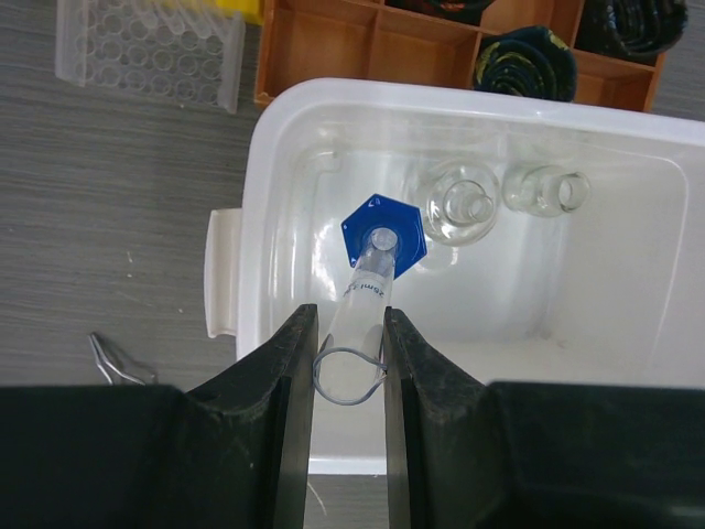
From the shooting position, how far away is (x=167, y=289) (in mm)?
408

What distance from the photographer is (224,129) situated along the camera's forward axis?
15.19 inches

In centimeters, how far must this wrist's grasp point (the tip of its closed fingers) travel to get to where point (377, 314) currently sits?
1.2

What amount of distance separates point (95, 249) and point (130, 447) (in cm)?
42.1

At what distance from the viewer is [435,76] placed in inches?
15.64

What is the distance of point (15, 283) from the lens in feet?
1.272

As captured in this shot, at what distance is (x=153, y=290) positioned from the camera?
40.6cm

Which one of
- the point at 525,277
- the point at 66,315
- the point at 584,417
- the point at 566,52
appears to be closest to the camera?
the point at 584,417

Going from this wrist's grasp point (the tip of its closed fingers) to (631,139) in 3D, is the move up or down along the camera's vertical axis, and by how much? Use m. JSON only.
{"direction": "up", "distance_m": 0.094}

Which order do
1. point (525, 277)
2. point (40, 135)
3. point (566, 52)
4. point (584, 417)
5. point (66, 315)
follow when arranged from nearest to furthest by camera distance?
point (584, 417)
point (566, 52)
point (40, 135)
point (66, 315)
point (525, 277)

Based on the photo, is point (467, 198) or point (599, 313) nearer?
point (467, 198)

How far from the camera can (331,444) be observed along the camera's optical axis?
0.905 feet

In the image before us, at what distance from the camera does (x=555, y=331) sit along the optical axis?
458 mm

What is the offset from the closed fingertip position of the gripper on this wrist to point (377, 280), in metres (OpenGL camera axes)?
(0.012, 0.011, -0.034)

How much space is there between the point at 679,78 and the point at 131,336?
60.2 cm

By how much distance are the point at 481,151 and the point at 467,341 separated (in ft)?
0.670

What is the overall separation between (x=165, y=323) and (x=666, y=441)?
434 mm

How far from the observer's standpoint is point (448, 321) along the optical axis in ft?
1.478

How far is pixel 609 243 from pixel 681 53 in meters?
0.219

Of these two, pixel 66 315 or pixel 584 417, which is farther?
pixel 66 315

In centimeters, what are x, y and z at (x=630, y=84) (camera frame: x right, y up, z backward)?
(26.2, 17.2, -40.2)

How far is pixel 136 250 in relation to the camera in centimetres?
39.6

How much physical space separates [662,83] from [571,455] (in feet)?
1.759

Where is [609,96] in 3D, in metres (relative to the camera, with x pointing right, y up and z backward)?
(0.254, 0.168, -0.423)

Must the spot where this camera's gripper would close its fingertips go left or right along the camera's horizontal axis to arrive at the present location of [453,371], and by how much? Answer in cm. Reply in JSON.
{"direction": "right", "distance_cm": 2.3}

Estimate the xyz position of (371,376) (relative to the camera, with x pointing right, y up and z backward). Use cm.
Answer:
(0.6, -3.3, -13.2)

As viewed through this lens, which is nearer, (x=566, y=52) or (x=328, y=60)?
(x=566, y=52)
